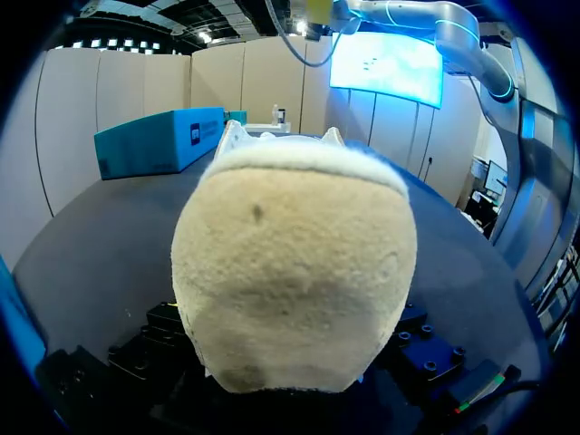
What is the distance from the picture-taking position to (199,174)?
1.176 ft

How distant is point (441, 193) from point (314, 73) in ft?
7.404

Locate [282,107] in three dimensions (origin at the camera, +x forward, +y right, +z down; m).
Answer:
(1.954, -0.069, -1.336)

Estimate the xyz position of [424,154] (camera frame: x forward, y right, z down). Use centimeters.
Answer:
(184.1, 170.2, -84.1)

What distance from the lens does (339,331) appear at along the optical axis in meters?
0.042

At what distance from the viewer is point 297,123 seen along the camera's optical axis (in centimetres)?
202.8

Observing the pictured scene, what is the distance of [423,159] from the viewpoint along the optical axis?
187.5 centimetres

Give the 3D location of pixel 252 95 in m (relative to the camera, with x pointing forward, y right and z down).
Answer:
(1.932, -0.434, -1.530)

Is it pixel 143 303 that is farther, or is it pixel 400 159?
pixel 400 159

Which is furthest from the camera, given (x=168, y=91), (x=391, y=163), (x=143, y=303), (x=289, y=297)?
(x=168, y=91)

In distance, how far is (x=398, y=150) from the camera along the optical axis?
188.9 centimetres

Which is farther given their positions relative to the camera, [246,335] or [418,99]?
[418,99]

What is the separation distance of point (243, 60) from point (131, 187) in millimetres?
2370

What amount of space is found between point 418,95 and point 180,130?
1.700m

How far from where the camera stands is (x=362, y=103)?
171.5cm

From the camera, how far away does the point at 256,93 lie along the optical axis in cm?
191.3

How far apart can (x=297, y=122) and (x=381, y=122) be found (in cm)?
97.9

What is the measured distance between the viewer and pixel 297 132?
6.847 ft

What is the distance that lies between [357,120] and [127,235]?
2237 mm

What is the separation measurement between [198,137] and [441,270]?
567mm

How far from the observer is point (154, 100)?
1.630m

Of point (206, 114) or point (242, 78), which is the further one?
point (242, 78)

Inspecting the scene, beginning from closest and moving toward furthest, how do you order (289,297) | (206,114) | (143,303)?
(289,297) < (143,303) < (206,114)
